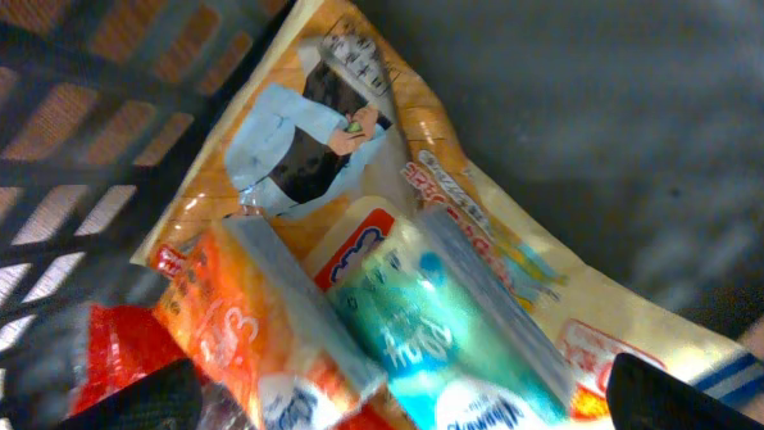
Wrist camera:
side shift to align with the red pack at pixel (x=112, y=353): left 10 centimeters
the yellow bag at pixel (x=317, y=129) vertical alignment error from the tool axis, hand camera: up 4 centimeters
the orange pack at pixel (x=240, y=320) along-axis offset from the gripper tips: 3 centimeters
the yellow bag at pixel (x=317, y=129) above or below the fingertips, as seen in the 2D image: above
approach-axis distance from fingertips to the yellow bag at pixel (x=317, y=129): 8 centimeters
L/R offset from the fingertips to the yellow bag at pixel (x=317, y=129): left 3 centimeters
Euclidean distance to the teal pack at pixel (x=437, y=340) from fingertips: 3 centimeters
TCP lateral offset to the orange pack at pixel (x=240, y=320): left 5 centimeters
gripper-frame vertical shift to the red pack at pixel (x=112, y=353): down 3 centimeters
